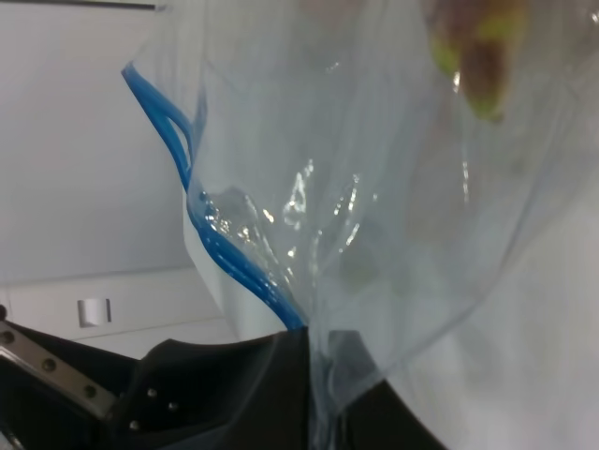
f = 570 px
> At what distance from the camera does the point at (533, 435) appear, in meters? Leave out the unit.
0.220
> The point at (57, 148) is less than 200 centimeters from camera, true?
yes
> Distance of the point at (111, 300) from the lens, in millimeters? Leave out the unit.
1186
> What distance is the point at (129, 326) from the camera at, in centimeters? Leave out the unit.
126.2
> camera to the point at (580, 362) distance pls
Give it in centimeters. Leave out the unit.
19.5
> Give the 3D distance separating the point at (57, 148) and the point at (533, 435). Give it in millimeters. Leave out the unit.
805
